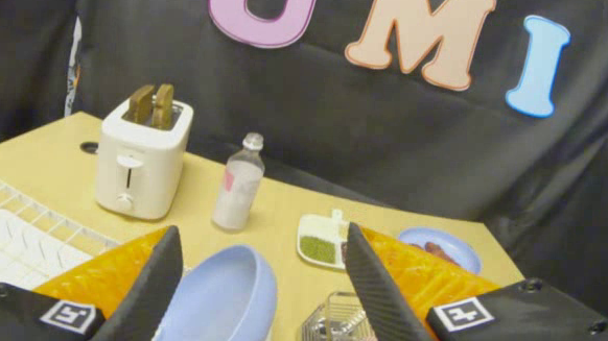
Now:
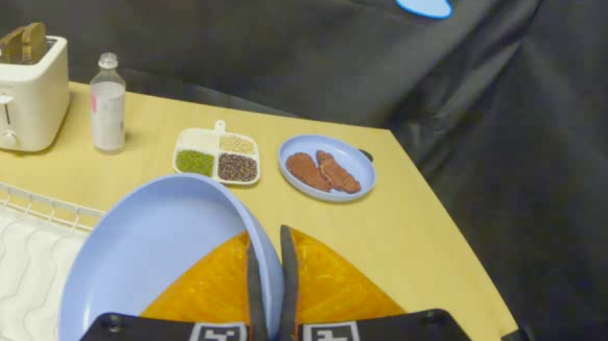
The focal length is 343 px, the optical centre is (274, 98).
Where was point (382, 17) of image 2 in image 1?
[491, 116]
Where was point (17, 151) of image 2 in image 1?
[127, 216]
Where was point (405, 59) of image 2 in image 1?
[507, 158]
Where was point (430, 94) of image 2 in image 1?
[524, 190]
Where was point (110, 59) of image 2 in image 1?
[256, 140]
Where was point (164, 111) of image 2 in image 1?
[277, 194]
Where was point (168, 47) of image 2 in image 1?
[283, 127]
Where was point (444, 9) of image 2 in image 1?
[547, 109]
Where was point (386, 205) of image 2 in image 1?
hidden
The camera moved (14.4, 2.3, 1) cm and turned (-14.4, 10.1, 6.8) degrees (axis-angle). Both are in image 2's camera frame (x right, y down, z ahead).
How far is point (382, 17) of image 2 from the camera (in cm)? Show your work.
In image 1: (491, 116)
Lens distortion: too large to triangulate
Depth by eye: about 83.0 cm
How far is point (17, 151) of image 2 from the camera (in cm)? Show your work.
In image 1: (127, 216)
Lens distortion: too large to triangulate
Depth by eye: about 50.0 cm
